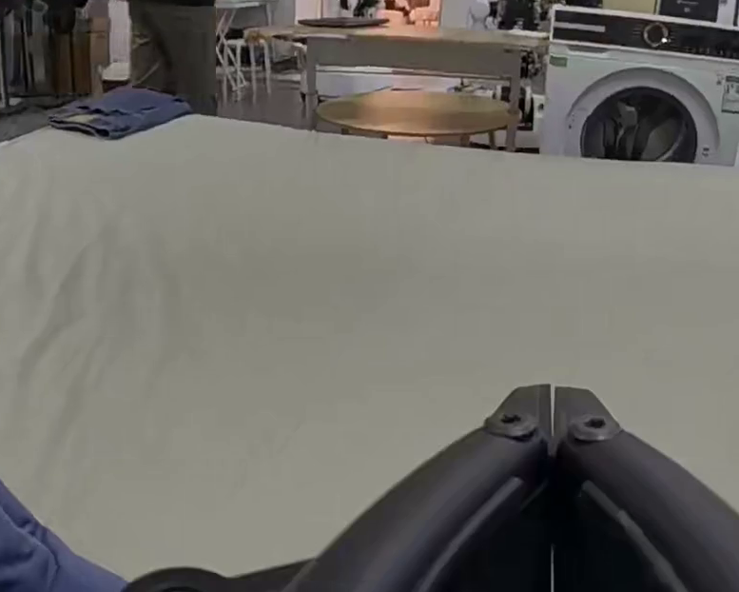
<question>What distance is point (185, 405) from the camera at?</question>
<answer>40.4 cm</answer>
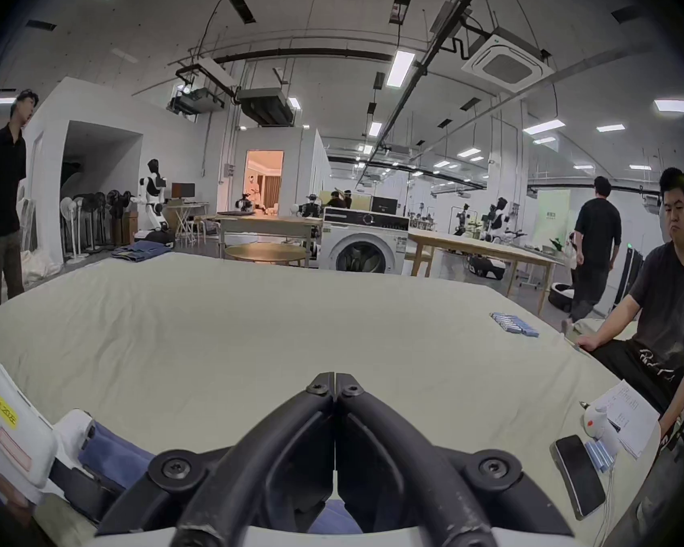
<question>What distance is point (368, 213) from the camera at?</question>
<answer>146.1 cm</answer>
